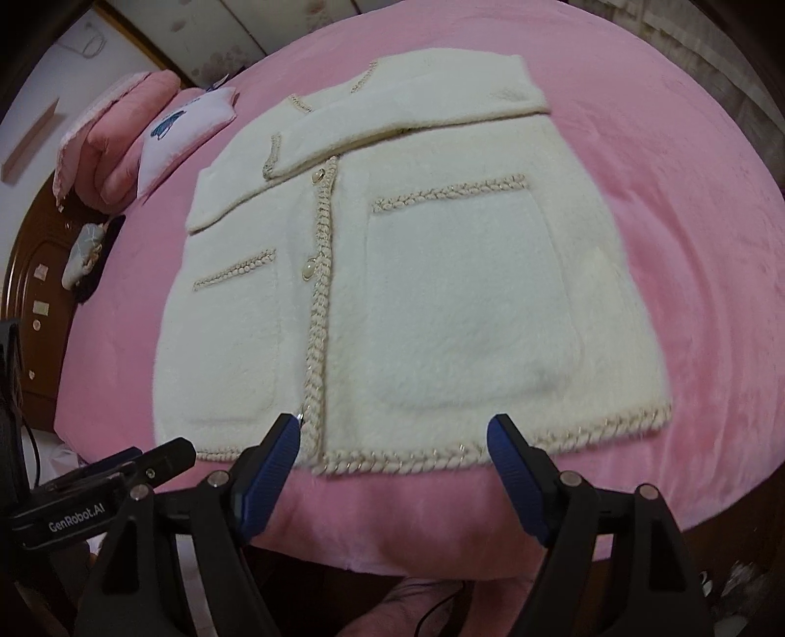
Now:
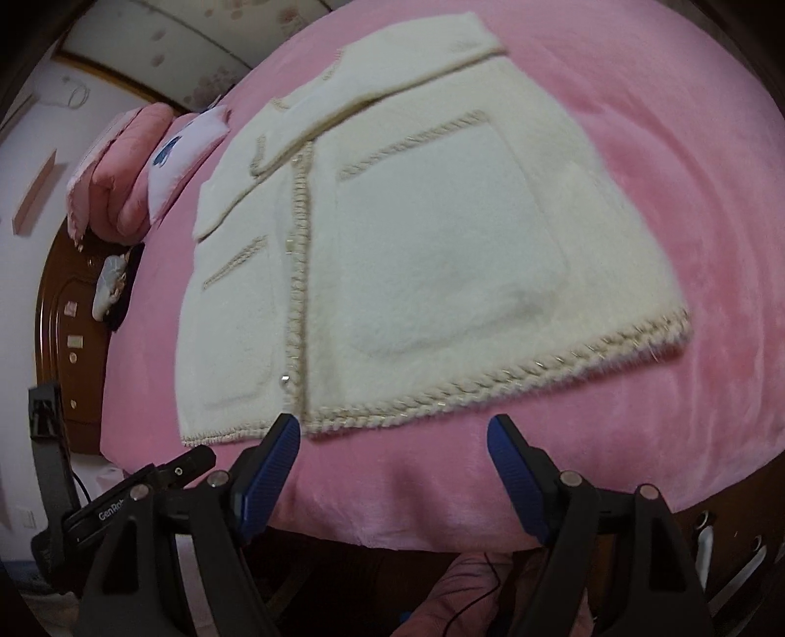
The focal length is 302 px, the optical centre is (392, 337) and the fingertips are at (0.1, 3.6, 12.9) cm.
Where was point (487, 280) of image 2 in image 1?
[514, 354]
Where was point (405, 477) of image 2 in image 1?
[415, 518]
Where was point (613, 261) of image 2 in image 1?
[621, 354]
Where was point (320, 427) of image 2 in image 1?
[335, 468]
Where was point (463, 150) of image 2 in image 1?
[503, 216]
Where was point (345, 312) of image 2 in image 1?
[368, 358]
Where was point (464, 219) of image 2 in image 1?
[498, 291]
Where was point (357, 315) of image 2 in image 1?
[382, 364]
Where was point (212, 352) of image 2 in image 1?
[201, 363]
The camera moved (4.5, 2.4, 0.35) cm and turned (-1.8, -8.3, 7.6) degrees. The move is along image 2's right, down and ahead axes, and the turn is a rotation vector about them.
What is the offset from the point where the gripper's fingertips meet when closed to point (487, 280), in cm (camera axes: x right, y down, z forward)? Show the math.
Match in image 1: (514, 354)
Lens distortion: small
Corrected for the turn = (514, 354) rotated by (1.8, 8.3, -7.6) degrees = (569, 325)
Disparity in x = 569 - 487 = 82 px
Pixels from centre = 569 - 392 = 177 px
Depth = (focal length * move right - pixels from centre * move ahead) / disparity = (302 * 4.5 - 177 * 0.35) / 82 = (1359 - 61.95) / 82 = 1297.05 / 82 = 15.8 cm
Right of the camera ~ 5.3 cm
Down from the camera ~ -3.2 cm
From the fingertips = (right, down, depth) - fingertips = (5.3, -3.2, 15.8) - (0.1, 3.6, 12.9) = (5.2, -6.8, 2.9) cm
Would closing now pinch that exact spot? no
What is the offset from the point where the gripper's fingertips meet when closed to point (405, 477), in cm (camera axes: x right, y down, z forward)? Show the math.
Match in image 1: (415, 518)
Lens distortion: too large to triangulate
Depth ~ 15.9 cm
Right of the camera ~ 0.8 cm
Down from the camera ~ 8.0 cm
From the fingertips = (right, down, depth) - fingertips = (0.8, 8.0, 15.9) - (0.1, 3.6, 12.9) = (0.7, 4.4, 3.0) cm
Would closing now pinch that exact spot? no
